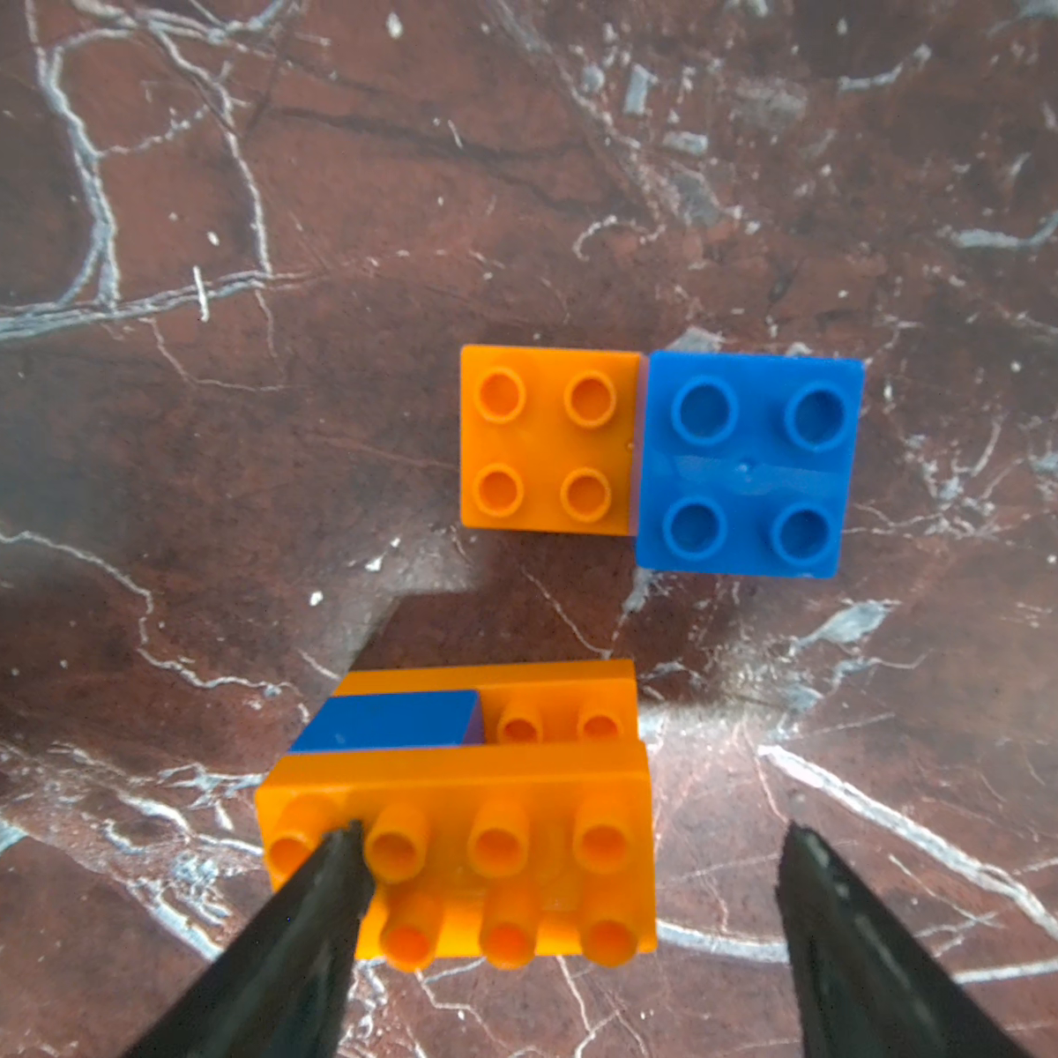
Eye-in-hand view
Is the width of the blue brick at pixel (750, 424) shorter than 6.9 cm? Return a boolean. true
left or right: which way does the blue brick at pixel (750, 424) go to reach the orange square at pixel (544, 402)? left
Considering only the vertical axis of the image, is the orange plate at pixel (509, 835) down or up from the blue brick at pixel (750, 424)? down
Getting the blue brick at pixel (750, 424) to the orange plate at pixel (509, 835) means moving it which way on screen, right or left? left
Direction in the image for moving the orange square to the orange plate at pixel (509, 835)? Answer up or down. down
